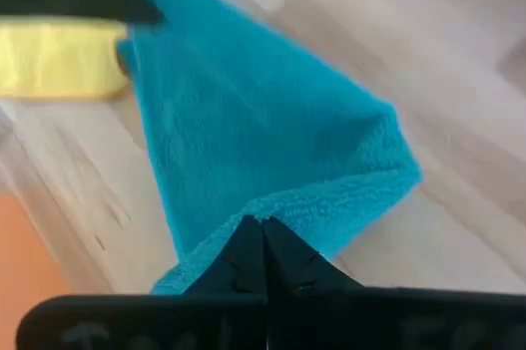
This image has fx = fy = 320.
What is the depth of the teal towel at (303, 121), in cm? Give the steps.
Physical size ~ 15.8 cm
Opposite edges: (148, 144), (392, 109)
Size in the image = sqrt((392 - 148)**2 + (144 - 109)**2) = 246 px
Distance from the camera = focal length * physical size / size in the image = 320 * 15.8 / 246 = 20.6 cm
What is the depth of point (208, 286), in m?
0.061
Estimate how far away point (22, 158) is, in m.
0.309
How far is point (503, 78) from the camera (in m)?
0.160
